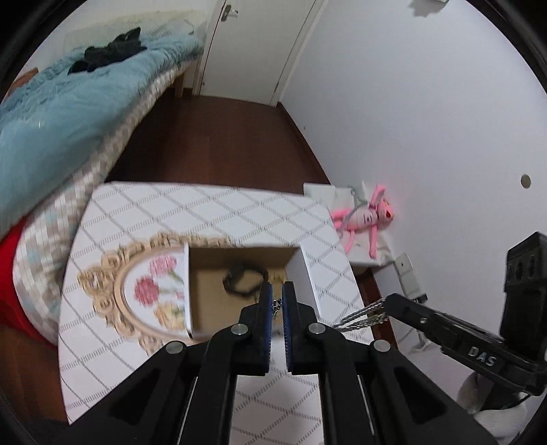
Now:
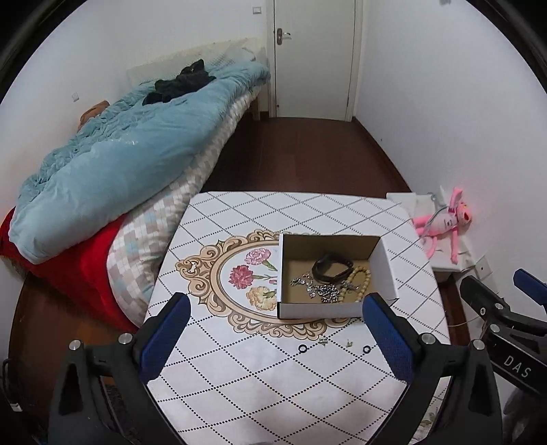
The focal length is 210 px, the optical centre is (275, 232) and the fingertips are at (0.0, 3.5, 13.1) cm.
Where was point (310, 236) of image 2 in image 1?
[220, 248]
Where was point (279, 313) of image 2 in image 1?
[190, 333]
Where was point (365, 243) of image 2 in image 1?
[281, 252]
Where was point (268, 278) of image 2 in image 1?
[175, 292]
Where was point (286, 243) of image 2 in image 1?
[192, 255]
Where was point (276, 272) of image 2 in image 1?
[183, 286]
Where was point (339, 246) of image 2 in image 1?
[253, 255]
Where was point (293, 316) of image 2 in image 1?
[206, 335]
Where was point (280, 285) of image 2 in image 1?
[188, 301]
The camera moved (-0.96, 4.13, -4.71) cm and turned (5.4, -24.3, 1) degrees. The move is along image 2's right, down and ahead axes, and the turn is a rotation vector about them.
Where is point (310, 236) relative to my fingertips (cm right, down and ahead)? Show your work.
Same point in image 1: (220, 248)
Lens distortion: small
Without the rotation = (220, 248) rotated by (-5.4, 24.3, -1) degrees = (311, 268)
Disparity in y = 268 - 236 = 32 px
Pixels from centre = 268 - 232 = 36 px
Depth = (focal length * move down - pixels from centre * move ahead) / disparity = (210 * 4.13 - 36 * (-4.71)) / 32 = (867.3 - (-169.56)) / 32 = 1036.86 / 32 = 32.4 cm
Right of the camera: about 5.6 cm
Down from the camera: about 0.6 cm
From the fingertips = (right, down, depth) - fingertips = (5.6, 0.6, 32.4) - (0.0, 3.5, 13.1) = (5.6, -2.9, 19.3) cm
Would closing now pinch that exact spot? no
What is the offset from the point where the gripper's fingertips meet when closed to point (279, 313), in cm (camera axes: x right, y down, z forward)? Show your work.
Same point in image 1: (190, 333)
Lens distortion: too large to triangulate
Depth: about 29.4 cm
Right of the camera: about 0.6 cm
Down from the camera: about 11.8 cm
From the fingertips = (right, down, depth) - fingertips = (0.6, 11.8, 29.4) - (0.0, 3.5, 13.1) = (0.6, 8.3, 16.3) cm
Would closing now pinch that exact spot? no
